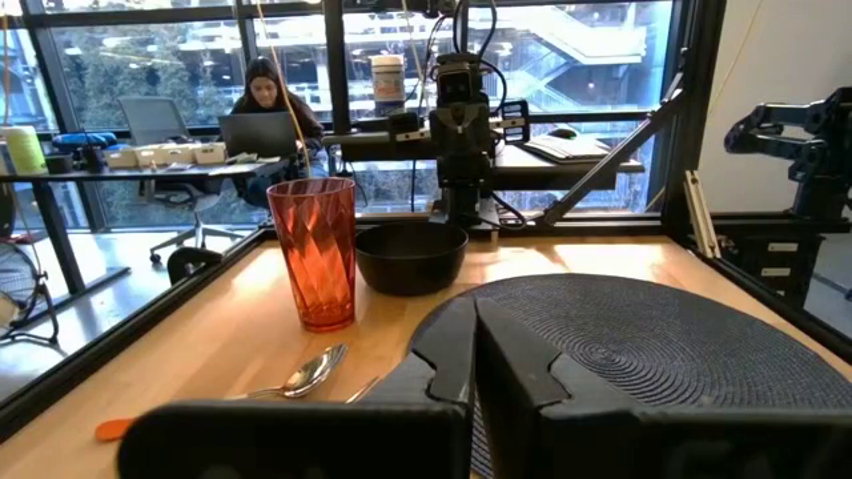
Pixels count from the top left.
**Question:** Advance the TCP 420 millimetres along its approach direction: would it remain short of the spoon at 309,373? (Y/N)
**Answer:** N

**Question:** Looking through the wrist camera, do I go up or down to face the spoon at 309,373 head-on?
**Answer:** Down

**Question:** Does the spoon at 309,373 lie left or right of the jaws?
**Answer:** Left

